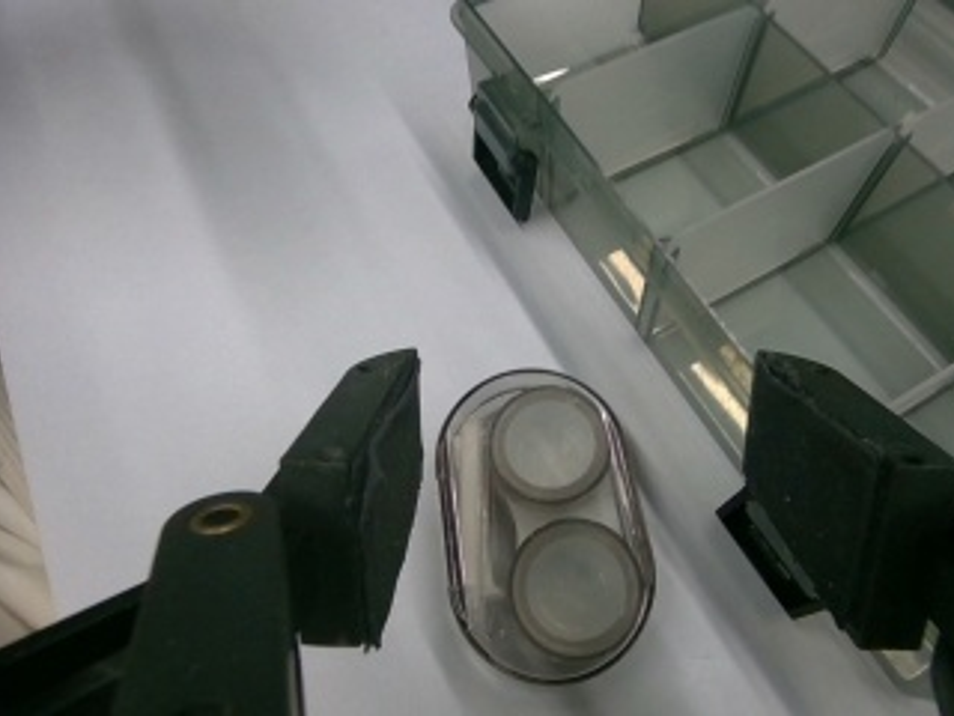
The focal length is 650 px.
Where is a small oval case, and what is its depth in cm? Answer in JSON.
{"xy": [544, 523], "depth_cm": 13.1}
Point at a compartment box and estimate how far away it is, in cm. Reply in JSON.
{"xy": [854, 192], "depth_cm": 15.8}
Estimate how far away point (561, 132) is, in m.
0.15
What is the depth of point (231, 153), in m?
0.20
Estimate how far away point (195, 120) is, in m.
0.21
